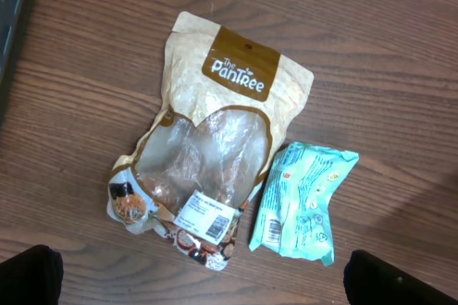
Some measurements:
Across the image, toward the teal packet, which way does the beige Pantree snack bag near <184, 184> need to go? Left or right? right
is the beige Pantree snack bag near <184, 184> less than 5 cm across
True or false? false
